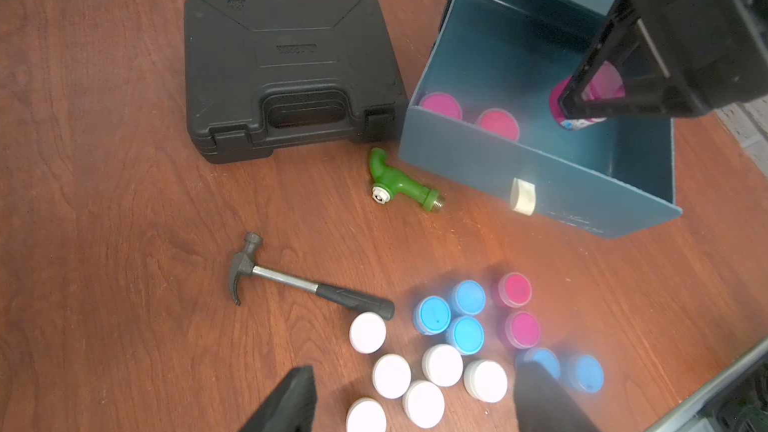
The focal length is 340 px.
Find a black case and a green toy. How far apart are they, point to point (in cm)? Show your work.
Black case: at (293, 78), depth ~ 37.4 cm
Green toy: at (390, 182), depth ~ 39.4 cm
Gap across the image ~ 15.2 cm
Depth gap = 39.4 - 37.4 = 2.0 cm
Distance = sqrt(gap across the image**2 + depth gap**2) = sqrt(15.2**2 + 2.0**2) = 15.3 cm
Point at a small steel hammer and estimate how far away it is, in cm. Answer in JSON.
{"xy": [357, 301], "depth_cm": 34.7}
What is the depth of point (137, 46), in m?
0.428
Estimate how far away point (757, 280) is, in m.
0.473
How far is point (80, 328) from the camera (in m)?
0.304
